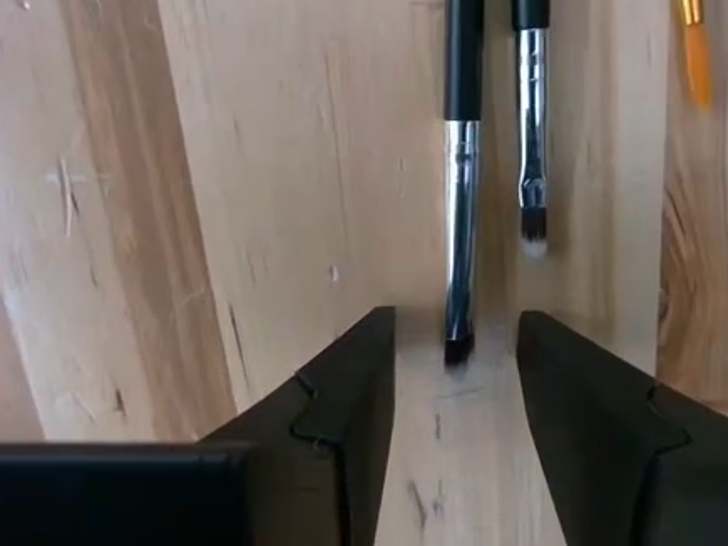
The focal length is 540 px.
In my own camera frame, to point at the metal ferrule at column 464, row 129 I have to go up.
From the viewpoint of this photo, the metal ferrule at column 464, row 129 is 9.0cm away.
